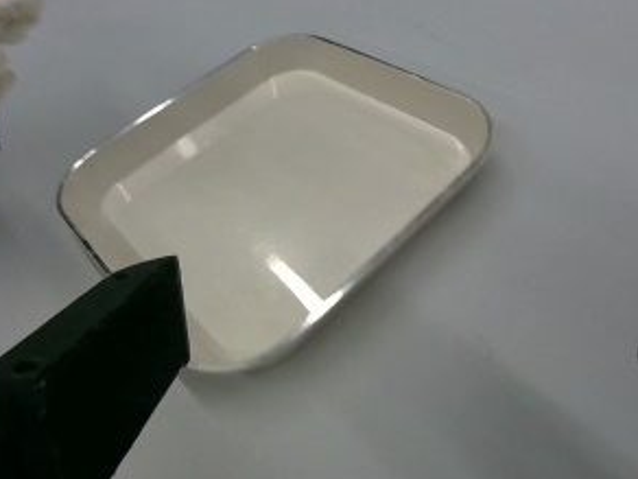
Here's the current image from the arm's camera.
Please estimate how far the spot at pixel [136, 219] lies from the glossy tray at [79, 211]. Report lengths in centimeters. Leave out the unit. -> 2.4
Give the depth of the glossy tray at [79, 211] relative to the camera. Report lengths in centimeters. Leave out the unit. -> 22.0
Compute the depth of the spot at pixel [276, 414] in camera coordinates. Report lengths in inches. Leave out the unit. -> 5.9
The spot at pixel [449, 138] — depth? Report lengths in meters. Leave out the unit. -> 0.204
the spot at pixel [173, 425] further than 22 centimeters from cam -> No
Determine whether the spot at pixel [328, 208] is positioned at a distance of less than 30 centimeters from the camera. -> Yes
